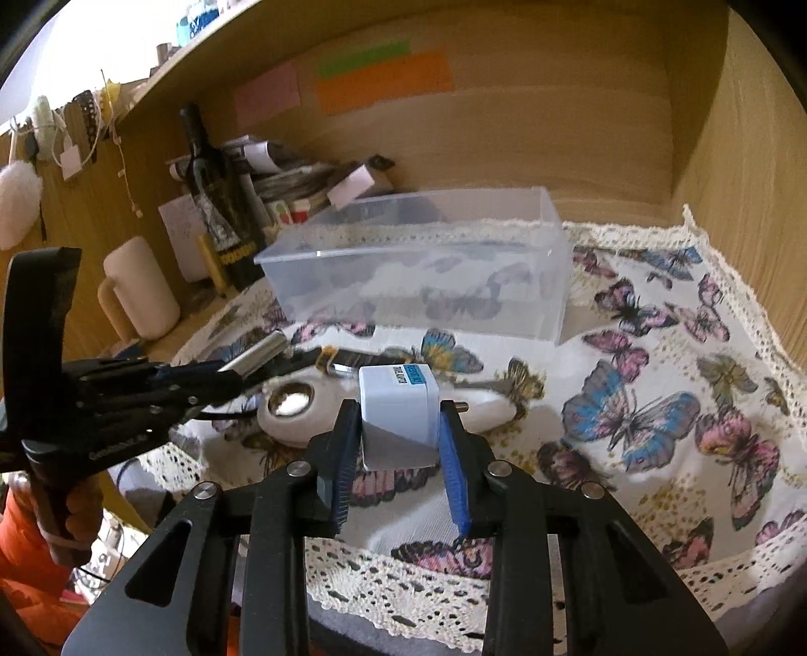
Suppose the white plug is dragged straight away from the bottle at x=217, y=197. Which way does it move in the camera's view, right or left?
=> Right.
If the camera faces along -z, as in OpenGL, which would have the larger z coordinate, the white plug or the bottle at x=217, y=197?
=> The white plug.
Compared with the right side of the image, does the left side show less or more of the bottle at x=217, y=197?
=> More.
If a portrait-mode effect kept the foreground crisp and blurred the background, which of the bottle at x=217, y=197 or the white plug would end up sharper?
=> The white plug.
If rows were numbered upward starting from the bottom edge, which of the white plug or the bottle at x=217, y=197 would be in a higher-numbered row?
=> The bottle.
